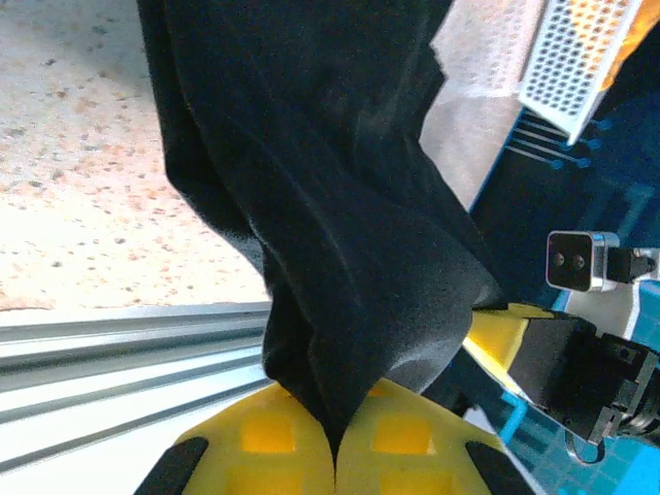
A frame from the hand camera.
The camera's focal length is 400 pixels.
Query: If you measured straight from the black cloth near 330,258 to the spot at pixel 123,343 with a ruler, what would you get?
[1] 6 inches
[2] 25 inches
[3] 3 inches
[4] 12 inches
Result: 1
Query: Work out whether the spot at pixel 517,135 or the black cloth near 330,258 is the more distant one.
[1] the black cloth near 330,258
[2] the spot at pixel 517,135
Result: 2
Query: What's the z-distance of the spot at pixel 467,19 from the camera?
[1] 14 inches
[2] 9 inches
Result: 1
Query: I want the depth gap: how far behind the spot at pixel 369,411 is the spot at pixel 123,343?
[1] 1 inch
[2] 5 inches
[3] 3 inches
Result: 2
Query: Let me know the depth of the spot at pixel 373,385.
[1] 5 inches
[2] 3 inches
Result: 2
Query: Depth reading at the spot at pixel 322,392?
[1] 3 inches
[2] 6 inches
[3] 11 inches
[4] 20 inches
Result: 1
Query: Guess how far the spot at pixel 502,220 is from the lens.
[1] 14 inches
[2] 65 inches
[3] 30 inches
Result: 3
